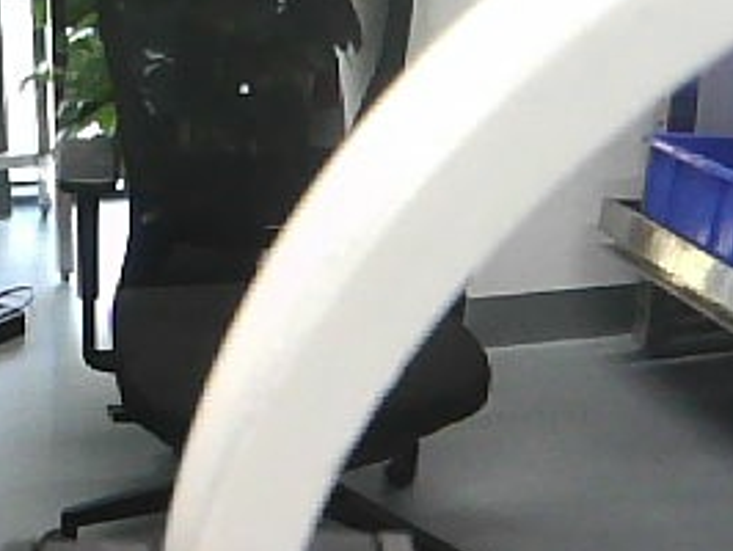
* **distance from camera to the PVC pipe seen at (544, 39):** 75 mm
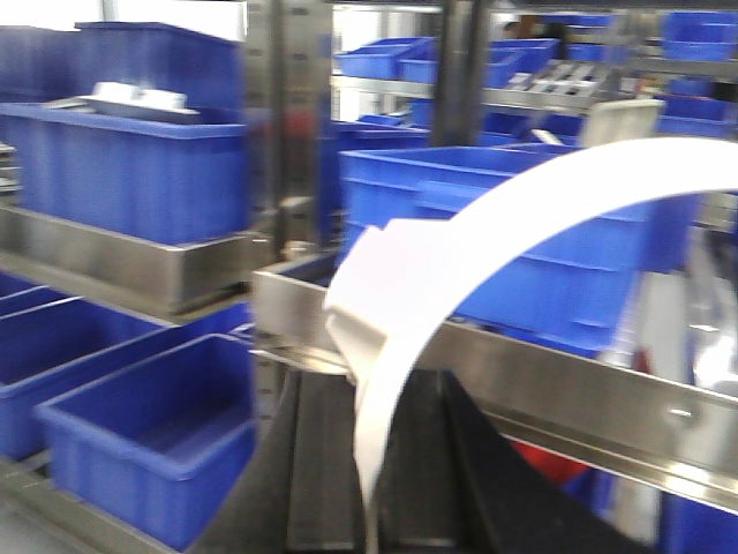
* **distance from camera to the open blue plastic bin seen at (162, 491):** 932 mm
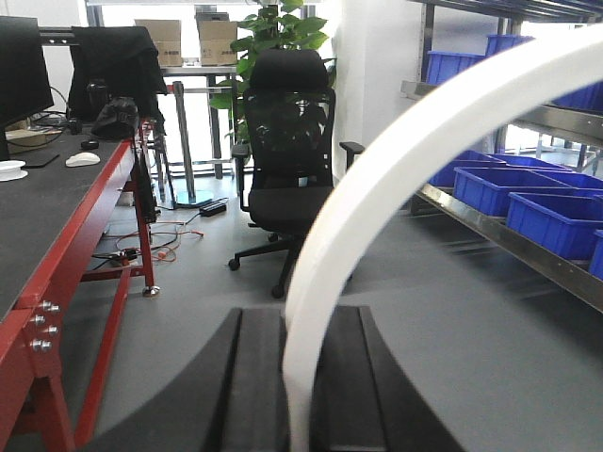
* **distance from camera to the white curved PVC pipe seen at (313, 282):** 78 mm
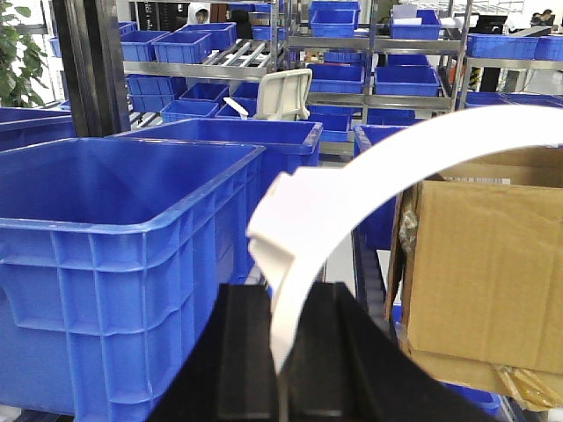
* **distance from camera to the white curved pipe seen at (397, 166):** 101 mm
